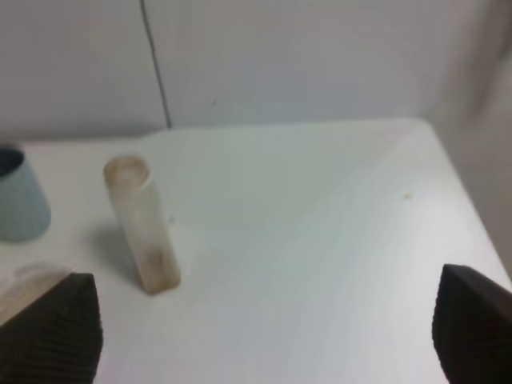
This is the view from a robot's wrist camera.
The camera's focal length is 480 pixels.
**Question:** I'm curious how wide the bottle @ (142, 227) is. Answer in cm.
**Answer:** It measures about 3.9 cm.

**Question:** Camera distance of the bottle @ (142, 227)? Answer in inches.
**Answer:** The camera is 17.3 in from the bottle @ (142, 227).

